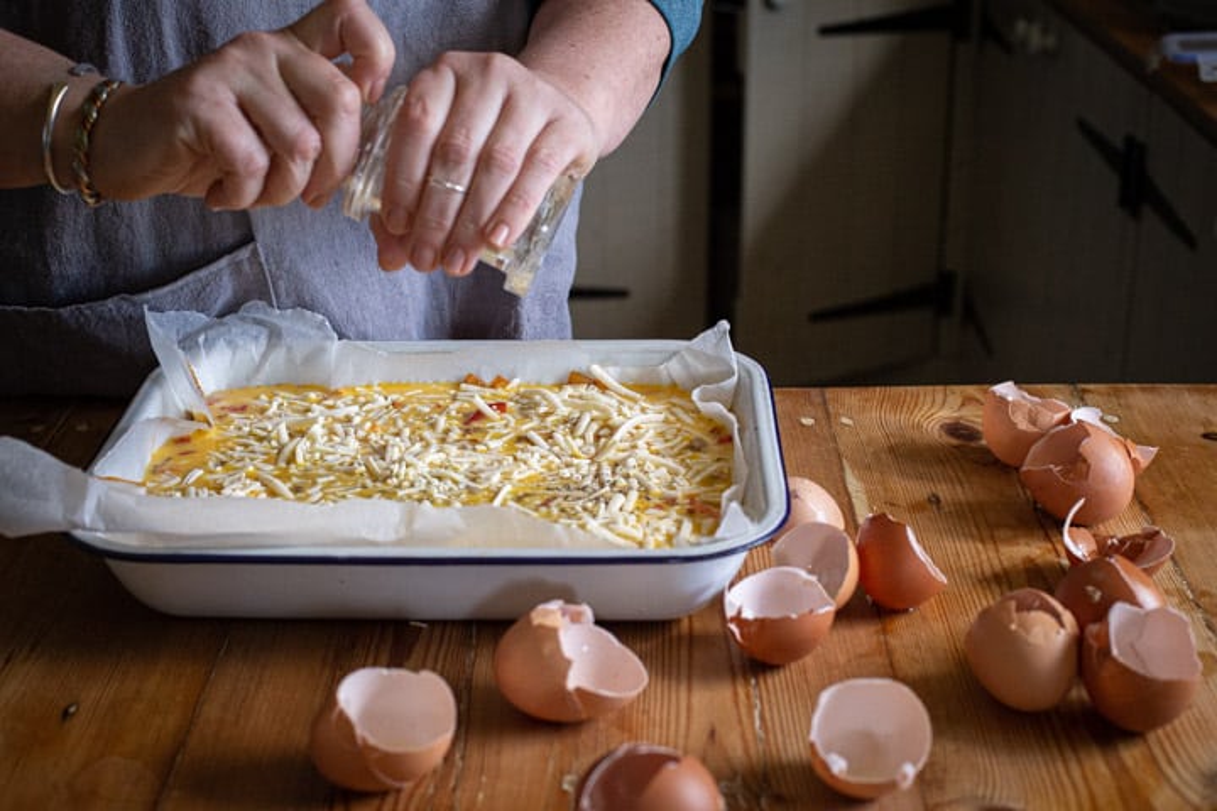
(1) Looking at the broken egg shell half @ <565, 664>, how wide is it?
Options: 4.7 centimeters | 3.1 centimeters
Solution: 4.7 centimeters
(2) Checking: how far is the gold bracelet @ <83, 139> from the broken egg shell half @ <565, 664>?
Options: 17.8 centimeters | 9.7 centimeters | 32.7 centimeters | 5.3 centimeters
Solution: 32.7 centimeters
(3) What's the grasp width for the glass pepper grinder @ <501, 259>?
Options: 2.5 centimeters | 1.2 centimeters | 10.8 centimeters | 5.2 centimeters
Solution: 5.2 centimeters
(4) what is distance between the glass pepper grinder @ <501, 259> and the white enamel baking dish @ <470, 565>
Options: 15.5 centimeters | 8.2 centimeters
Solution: 15.5 centimeters
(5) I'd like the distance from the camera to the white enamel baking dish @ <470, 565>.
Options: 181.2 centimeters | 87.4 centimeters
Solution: 87.4 centimeters
